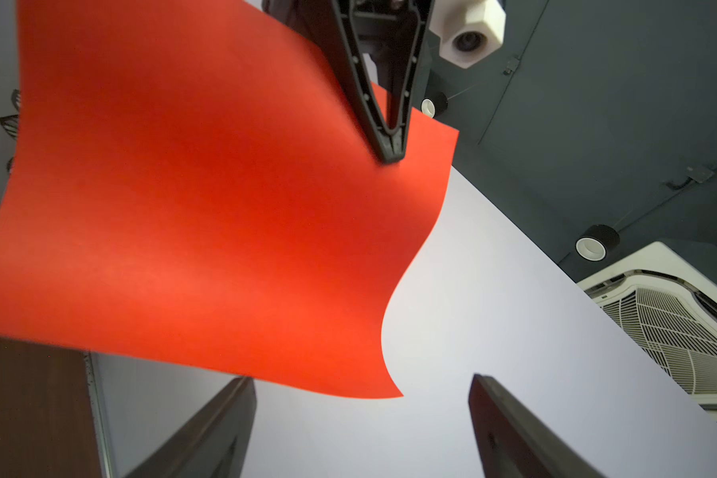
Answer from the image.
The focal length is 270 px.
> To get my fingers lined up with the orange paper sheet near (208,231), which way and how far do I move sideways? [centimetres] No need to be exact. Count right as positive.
-6
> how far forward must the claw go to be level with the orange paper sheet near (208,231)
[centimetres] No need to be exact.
4
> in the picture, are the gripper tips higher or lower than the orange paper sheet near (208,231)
lower
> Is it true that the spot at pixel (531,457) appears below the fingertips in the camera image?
yes
